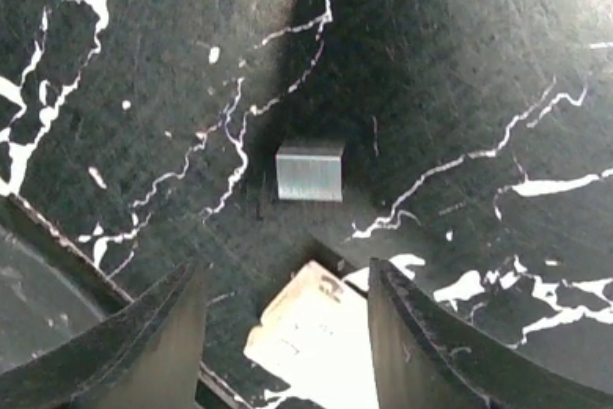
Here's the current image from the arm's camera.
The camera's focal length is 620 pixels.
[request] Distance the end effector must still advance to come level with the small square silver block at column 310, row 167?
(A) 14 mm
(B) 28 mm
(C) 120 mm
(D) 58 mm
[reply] B
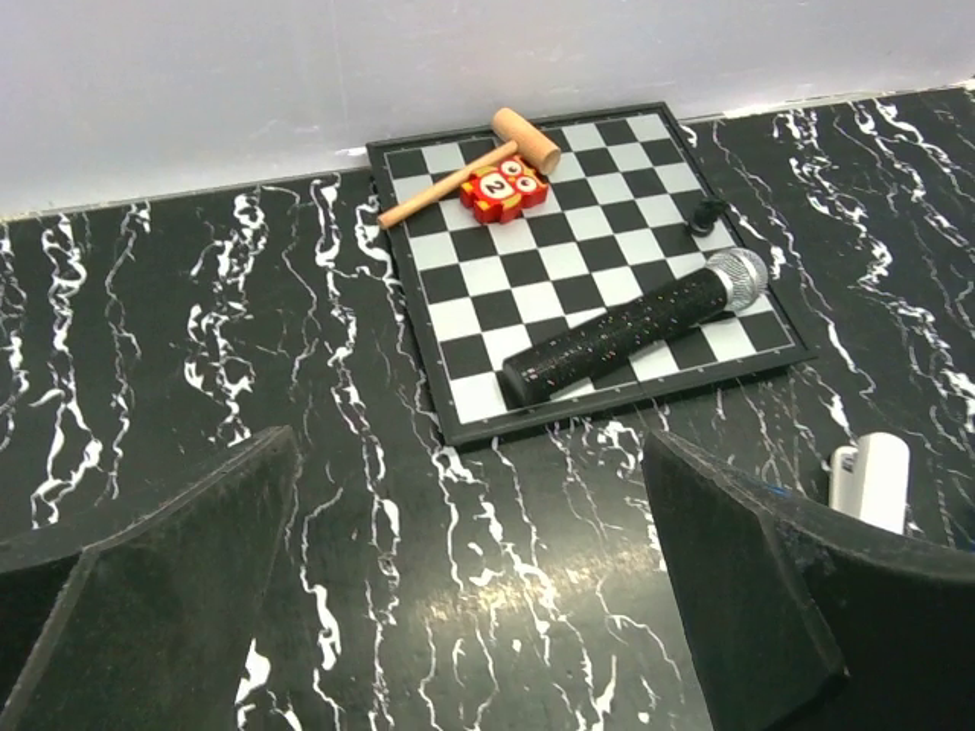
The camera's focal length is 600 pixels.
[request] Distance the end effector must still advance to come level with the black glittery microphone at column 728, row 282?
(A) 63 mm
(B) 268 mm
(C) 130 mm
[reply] B
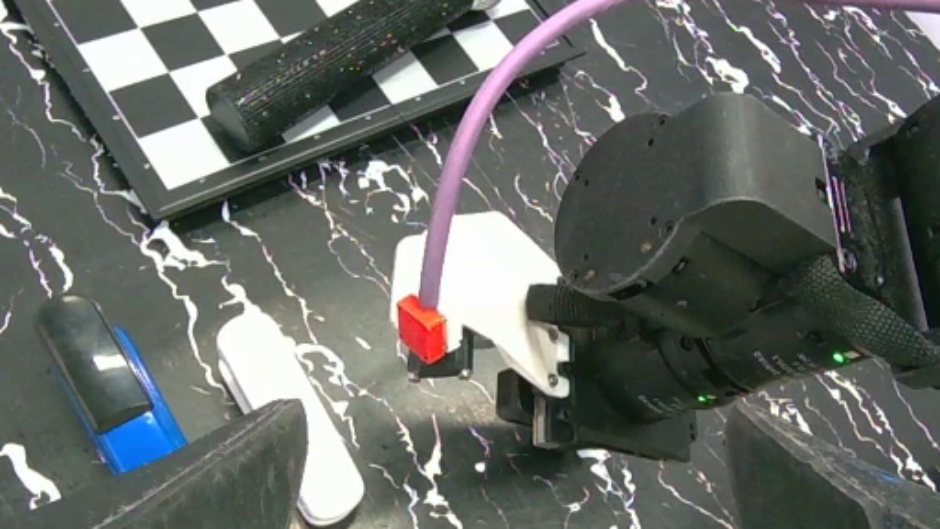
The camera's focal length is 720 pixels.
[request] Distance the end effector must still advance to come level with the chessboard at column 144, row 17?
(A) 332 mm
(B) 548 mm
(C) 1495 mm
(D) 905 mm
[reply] A
